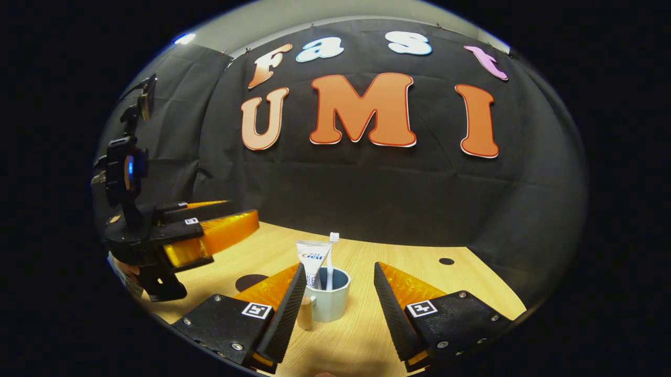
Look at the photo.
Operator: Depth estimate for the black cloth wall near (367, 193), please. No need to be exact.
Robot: 0.57 meters
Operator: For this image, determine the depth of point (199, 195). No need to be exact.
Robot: 0.73 meters
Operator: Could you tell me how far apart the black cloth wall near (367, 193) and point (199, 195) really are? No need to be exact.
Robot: 0.91 meters
